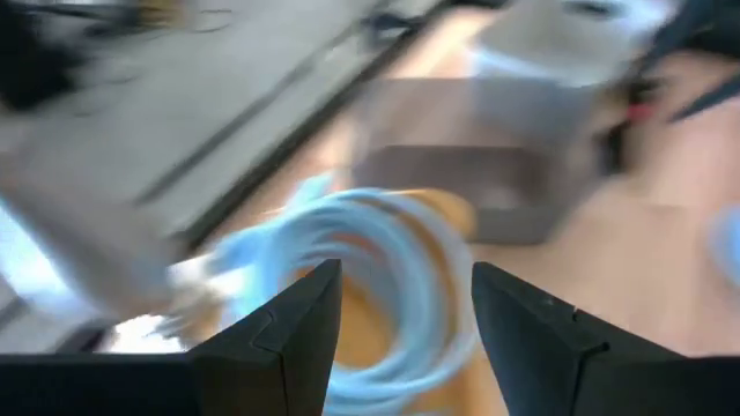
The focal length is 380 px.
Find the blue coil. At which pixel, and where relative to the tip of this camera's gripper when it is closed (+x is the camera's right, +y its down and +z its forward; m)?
[370,236], offset (-0.012, -0.001, 0.160)

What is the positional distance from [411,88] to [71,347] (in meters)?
0.428

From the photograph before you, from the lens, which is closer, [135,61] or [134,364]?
[134,364]

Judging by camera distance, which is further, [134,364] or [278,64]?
[278,64]

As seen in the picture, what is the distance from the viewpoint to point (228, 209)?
1.231ft

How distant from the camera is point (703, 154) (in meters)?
0.379

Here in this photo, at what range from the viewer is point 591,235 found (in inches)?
13.15

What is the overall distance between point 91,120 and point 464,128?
230.8 cm

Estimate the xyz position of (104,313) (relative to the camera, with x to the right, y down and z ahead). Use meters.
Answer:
(-0.133, 0.051, 0.184)

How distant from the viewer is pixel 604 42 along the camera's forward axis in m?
0.464

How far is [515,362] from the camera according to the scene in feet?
0.262

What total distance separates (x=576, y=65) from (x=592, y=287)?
1.036 feet

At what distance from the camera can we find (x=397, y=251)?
264 millimetres

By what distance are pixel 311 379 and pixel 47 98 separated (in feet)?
9.315

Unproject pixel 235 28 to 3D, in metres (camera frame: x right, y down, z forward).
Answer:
(-0.919, -1.220, 2.475)

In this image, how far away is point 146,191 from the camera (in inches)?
66.02

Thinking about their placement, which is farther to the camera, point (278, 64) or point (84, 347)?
point (278, 64)

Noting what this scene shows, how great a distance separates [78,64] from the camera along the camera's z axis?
2359mm
